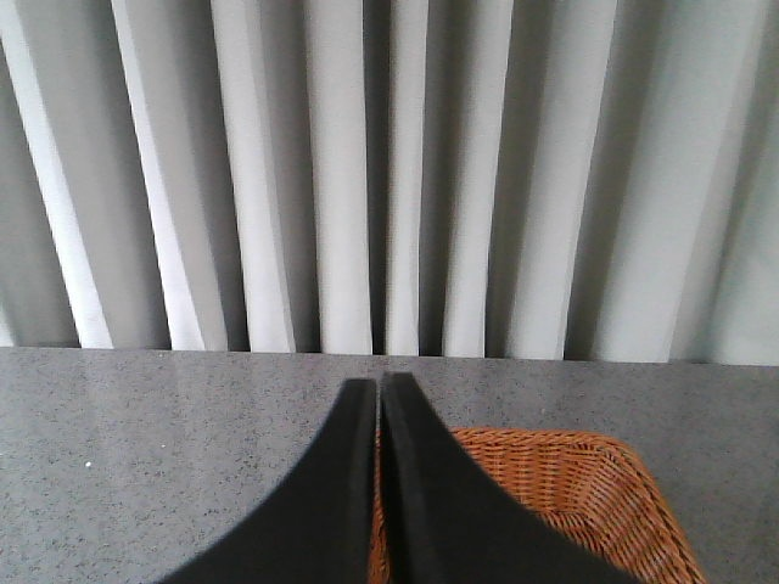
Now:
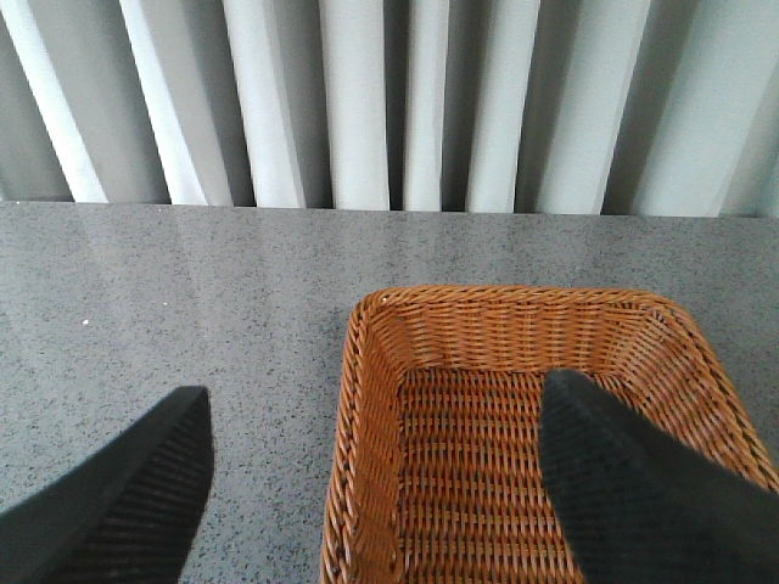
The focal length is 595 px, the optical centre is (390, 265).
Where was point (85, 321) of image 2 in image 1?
[88, 463]
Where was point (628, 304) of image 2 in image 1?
[584, 445]
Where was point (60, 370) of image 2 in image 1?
[62, 511]
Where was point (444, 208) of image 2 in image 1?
[422, 353]
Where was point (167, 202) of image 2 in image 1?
[168, 347]
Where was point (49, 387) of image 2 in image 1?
[51, 528]
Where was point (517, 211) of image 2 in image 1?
[488, 355]
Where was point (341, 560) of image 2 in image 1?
out of view
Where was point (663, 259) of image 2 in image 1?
[620, 402]
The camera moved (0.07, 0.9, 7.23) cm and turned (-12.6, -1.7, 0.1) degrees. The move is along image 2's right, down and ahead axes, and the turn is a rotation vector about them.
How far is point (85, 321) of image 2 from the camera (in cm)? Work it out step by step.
In image 1: (88, 463)
Lens distortion: small
With the camera's turn undone = (88, 463) rotated by (12.6, 1.7, -0.1) degrees = (123, 324)
Disparity in x = 123 − 85 = 38 px
Pixels from centre = 123 − 390 = -267 px
Depth = (focal length × move right − pixels from centre × move ahead) / disparity = (595 × 0.07 − (-267) × 7.23) / 38 = (41.65 − (-1930.41)) / 38 = 1972.06 / 38 = 51.9 cm
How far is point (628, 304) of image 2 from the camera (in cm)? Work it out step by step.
In image 1: (584, 445)
Lens distortion: small
With the camera's turn undone = (584, 445) rotated by (12.6, 1.7, -0.1) degrees = (596, 310)
Disparity in x = 596 − 628 = -32 px
Pixels from centre = 596 − 390 = 206 px
Depth = (focal length × move right − pixels from centre × move ahead) / disparity = (595 × 0.07 − 206 × 7.23) / (-32) = (41.65 − 1489.38) / (-32) = -1447.73 / (-32) = 45.2 cm
